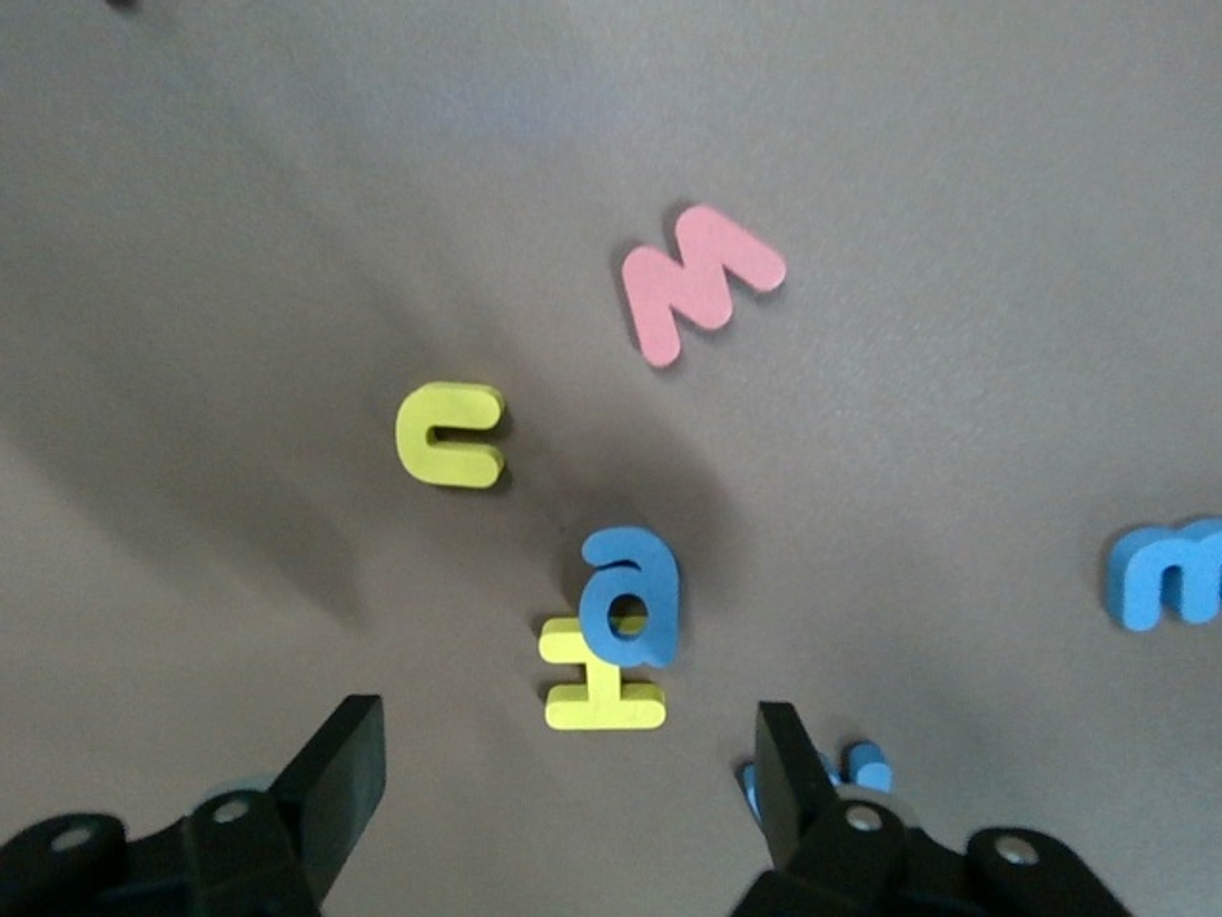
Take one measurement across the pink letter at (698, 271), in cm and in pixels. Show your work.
Actual size ≈ 3.1 cm
Opposite edges: (632, 319), (752, 233)
Size in the image = sqrt((752 - 632)^2 + (319 - 233)^2) = 148 px
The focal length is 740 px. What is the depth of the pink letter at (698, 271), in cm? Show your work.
Depth = focal length * actual size / size in the image = 740 * 3.1 / 148 = 15.5 cm
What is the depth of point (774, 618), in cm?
19.1
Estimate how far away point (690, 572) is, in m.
0.188
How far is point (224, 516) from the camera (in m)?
0.187
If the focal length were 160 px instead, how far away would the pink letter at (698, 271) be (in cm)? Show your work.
Depth = focal length * actual size / size in the image = 160 * 3.1 / 148 = 3.4 cm
